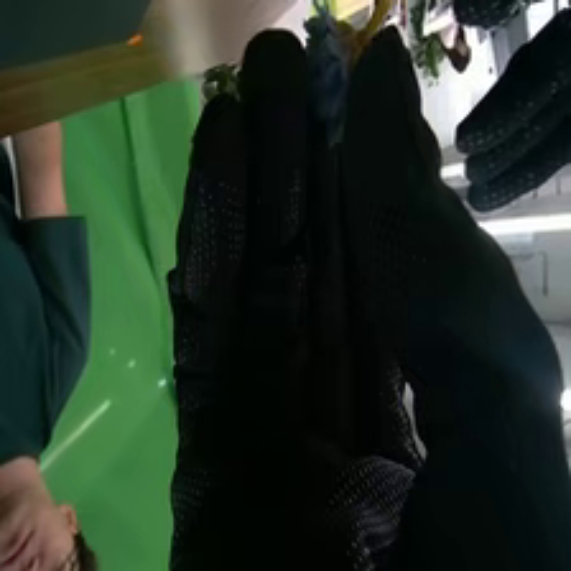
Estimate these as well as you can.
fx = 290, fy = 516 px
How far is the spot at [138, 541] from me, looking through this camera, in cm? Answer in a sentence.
The spot at [138, 541] lies at roughly 125.0 cm from the camera.
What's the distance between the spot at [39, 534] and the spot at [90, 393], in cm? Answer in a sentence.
As the crow flies, the spot at [39, 534] to the spot at [90, 393] is 49.1 cm.
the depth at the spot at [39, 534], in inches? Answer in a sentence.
The range from the camera to the spot at [39, 534] is 24.8 in.
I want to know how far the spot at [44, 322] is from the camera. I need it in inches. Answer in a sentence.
Seen from the camera, the spot at [44, 322] lies at a depth of 25.8 in.
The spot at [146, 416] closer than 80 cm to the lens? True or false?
False.
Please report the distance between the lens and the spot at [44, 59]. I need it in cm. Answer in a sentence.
The z-distance from the camera to the spot at [44, 59] is 25.0 cm.
